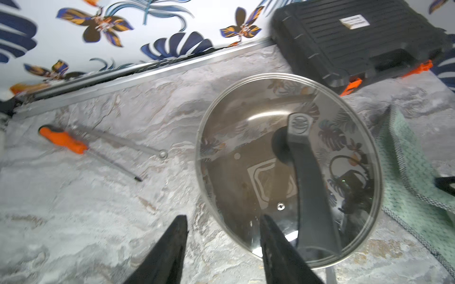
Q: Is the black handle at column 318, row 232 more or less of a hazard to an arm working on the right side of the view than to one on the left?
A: More.
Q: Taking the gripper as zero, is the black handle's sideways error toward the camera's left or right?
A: Right.
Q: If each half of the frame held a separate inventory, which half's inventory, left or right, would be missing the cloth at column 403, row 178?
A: Left.
